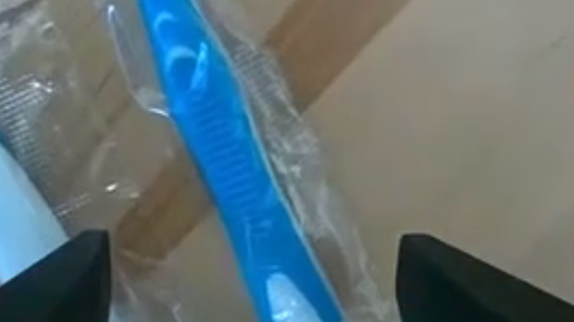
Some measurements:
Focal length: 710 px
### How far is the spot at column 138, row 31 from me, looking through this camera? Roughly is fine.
11 cm

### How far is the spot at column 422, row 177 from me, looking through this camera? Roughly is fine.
12 cm

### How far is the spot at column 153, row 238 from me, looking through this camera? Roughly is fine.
12 cm

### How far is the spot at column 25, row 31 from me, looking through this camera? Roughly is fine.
11 cm

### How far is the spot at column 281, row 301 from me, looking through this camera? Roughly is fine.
12 cm

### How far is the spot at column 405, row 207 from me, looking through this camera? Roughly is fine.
12 cm

